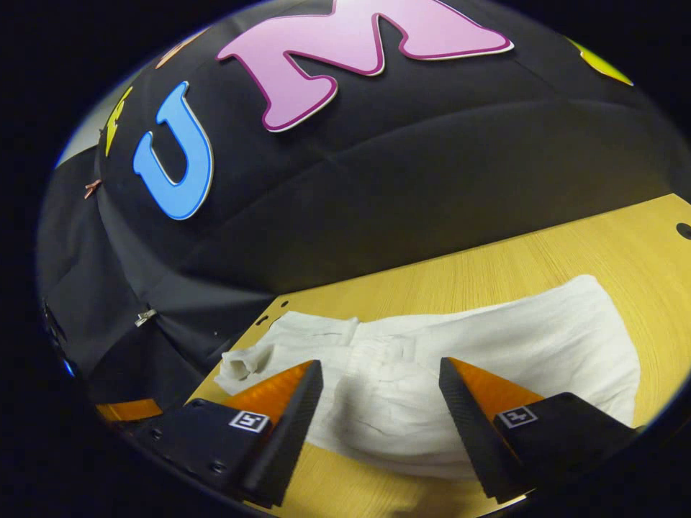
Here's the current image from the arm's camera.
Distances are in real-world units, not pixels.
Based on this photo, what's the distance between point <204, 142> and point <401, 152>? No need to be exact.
approximately 35 centimetres
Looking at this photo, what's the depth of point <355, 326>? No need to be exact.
approximately 34 centimetres
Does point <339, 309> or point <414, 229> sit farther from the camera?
point <339, 309>
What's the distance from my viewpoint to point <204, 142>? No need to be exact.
approximately 31 centimetres
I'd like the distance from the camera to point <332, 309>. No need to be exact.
approximately 45 centimetres
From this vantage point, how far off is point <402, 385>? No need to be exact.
approximately 20 centimetres
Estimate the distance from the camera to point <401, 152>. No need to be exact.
approximately 27 centimetres
